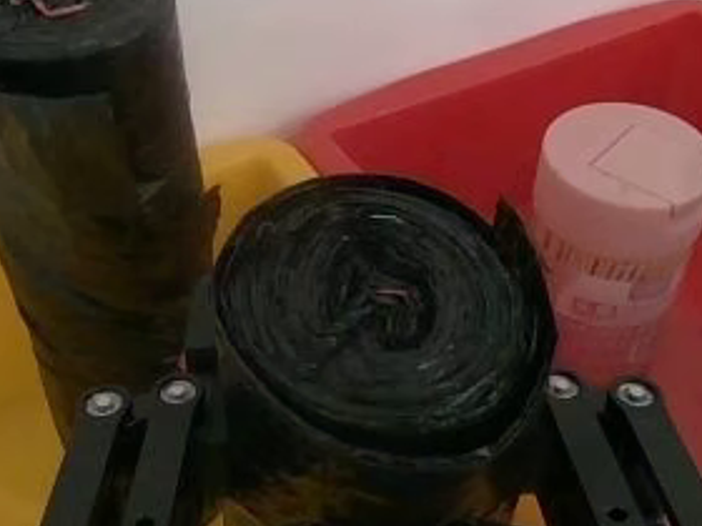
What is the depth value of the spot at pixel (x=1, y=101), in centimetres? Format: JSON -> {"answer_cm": 17.3}
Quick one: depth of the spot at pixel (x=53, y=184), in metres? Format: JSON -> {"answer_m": 0.184}
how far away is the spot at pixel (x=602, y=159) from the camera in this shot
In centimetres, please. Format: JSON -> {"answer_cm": 28.9}
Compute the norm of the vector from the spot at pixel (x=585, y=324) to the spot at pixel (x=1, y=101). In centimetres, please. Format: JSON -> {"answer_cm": 19.7}
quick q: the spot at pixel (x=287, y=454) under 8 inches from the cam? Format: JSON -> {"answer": true}
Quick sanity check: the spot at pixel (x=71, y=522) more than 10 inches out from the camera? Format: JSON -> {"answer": false}
